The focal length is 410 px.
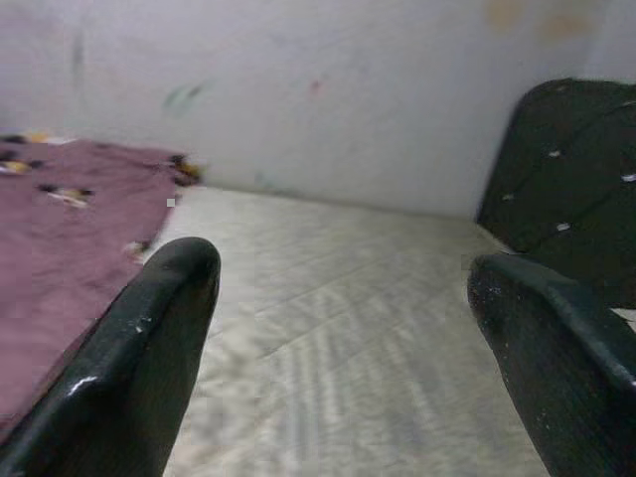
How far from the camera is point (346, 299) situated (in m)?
0.89

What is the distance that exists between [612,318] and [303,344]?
69.0 cm

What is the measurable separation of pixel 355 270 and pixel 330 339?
0.985 feet

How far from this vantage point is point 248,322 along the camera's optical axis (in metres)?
0.76

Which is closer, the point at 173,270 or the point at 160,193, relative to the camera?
the point at 173,270

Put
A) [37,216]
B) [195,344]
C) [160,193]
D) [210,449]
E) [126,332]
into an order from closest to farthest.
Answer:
[126,332], [195,344], [210,449], [37,216], [160,193]

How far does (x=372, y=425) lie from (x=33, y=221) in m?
0.85

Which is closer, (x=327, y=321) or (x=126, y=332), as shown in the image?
(x=126, y=332)

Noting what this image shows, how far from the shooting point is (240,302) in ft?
2.66

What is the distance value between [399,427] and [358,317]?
27.3 cm

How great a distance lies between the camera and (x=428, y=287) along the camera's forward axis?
101.5 centimetres

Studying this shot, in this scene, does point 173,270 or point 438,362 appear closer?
point 173,270

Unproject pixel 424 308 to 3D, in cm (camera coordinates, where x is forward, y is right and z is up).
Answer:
(92.1, 23.6, -16.5)

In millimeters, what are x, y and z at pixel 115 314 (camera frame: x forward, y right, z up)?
(67, -34, -13)

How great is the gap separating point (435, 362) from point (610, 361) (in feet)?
2.44

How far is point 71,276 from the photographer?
754mm

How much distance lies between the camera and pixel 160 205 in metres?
1.14

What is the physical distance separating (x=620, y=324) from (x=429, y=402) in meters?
0.65

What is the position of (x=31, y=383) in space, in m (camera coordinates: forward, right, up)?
(0.518, -0.372, -0.189)

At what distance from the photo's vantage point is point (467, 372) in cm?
74.1

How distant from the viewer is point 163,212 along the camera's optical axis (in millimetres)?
1117

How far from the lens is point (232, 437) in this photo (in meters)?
0.53

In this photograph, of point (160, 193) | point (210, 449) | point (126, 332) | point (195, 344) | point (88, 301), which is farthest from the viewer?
point (160, 193)
